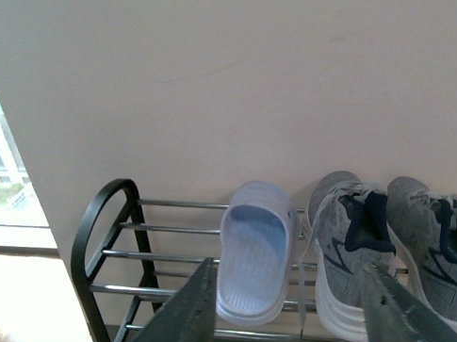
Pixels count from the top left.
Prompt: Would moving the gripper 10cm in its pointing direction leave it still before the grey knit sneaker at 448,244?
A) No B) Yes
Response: B

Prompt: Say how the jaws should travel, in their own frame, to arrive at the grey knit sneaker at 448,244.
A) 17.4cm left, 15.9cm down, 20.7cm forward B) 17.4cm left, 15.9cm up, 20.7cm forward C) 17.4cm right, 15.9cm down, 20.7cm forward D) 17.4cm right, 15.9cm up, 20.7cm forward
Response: C

